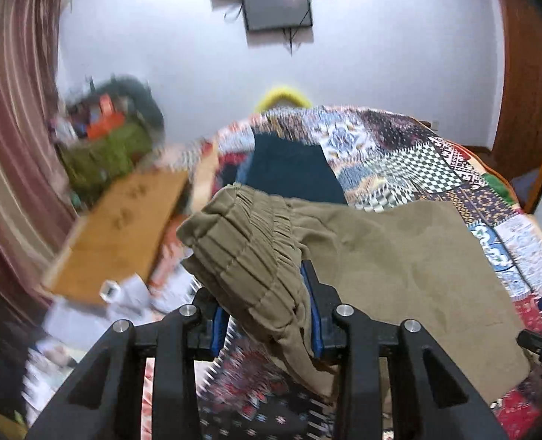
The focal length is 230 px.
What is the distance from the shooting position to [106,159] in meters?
1.095

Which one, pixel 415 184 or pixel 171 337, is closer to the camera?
pixel 171 337

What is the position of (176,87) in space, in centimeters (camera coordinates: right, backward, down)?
(-63.3, -125.7, -88.7)

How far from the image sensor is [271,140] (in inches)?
21.43

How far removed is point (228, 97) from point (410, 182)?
130.8 cm

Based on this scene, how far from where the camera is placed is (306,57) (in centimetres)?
116.0

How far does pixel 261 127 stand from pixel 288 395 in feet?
2.297

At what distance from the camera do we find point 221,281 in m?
0.078

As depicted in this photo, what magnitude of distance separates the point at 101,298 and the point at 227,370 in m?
0.341

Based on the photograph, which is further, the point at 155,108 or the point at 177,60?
the point at 155,108

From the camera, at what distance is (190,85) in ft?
4.131

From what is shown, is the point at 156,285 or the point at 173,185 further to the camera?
the point at 173,185

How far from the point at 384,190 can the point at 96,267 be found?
650 millimetres

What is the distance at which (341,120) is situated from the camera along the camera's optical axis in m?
0.697

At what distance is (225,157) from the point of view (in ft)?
2.027

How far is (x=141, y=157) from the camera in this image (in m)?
1.314

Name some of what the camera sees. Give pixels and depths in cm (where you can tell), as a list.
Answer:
- patchwork quilt (432,163): 50.4 cm
- screen (277,8)

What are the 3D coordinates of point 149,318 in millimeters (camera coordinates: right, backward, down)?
(-183, -290, 152)
